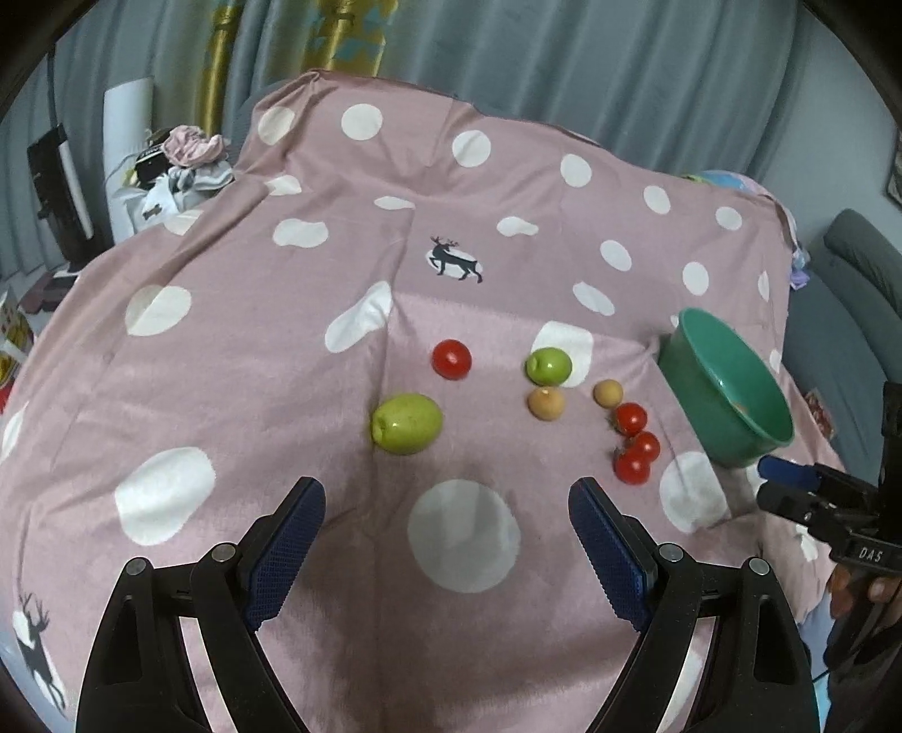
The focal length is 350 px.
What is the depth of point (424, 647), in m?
0.130
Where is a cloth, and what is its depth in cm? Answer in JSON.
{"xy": [225, 350], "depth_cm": 22.3}
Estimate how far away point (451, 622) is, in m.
0.145
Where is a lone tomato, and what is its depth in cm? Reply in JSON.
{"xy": [451, 359], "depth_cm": 25.7}
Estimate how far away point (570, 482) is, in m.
0.231
